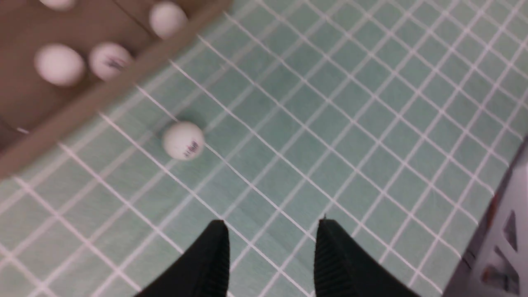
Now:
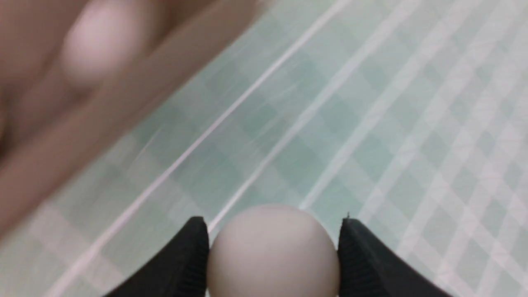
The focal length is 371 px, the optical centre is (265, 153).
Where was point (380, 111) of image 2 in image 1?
[319, 70]
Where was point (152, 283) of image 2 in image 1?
on the gripper
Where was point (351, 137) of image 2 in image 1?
[301, 83]
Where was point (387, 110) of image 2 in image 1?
[323, 68]
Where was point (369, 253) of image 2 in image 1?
on the gripper
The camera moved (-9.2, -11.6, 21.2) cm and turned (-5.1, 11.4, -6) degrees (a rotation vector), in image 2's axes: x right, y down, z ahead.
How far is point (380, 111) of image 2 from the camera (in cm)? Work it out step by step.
Same point in image 1: (319, 70)
Lens distortion: small
Corrected for the turn = (319, 70) rotated by (5.1, -11.4, 6) degrees = (255, 38)
Parallax in x = 255 - 380 = -125 px
Pixels from centre = 255 - 265 = -10 px
Depth = (focal length · move right - pixels from centre · move ahead) / parallax = (371 · (-9.2) - (-10) · 21.2) / (-125) = (-3413.2 - (-212)) / (-125) = -3201.2 / (-125) = 25.6 cm
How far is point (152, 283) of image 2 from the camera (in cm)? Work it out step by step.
Same point in image 1: it moves with the camera, so can't triangulate
Estimated depth ≈ 7.9 cm
